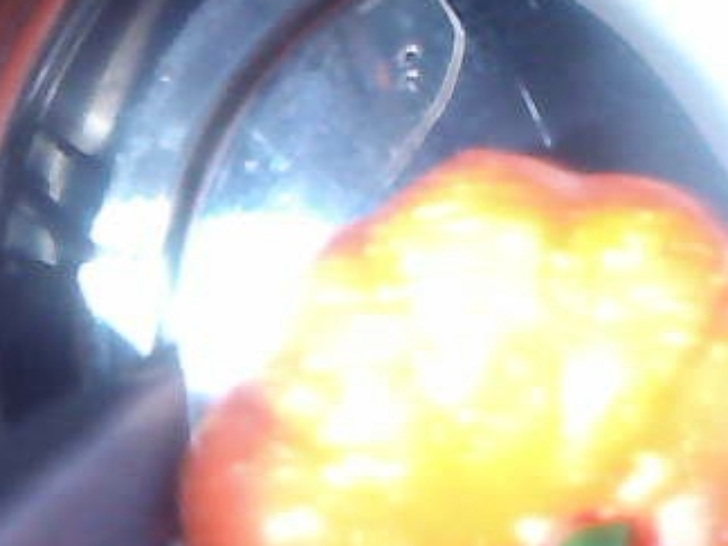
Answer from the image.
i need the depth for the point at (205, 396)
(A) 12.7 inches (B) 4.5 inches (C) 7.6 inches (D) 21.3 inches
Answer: (B)
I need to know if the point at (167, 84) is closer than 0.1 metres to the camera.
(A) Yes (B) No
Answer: (B)
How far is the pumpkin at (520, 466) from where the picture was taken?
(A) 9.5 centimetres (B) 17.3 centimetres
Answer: (A)
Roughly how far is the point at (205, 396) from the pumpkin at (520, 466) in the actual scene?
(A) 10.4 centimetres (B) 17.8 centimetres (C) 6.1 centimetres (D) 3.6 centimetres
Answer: (D)
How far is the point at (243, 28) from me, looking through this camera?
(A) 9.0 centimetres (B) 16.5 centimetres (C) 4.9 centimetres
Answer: (B)
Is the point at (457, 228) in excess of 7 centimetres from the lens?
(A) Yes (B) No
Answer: (A)
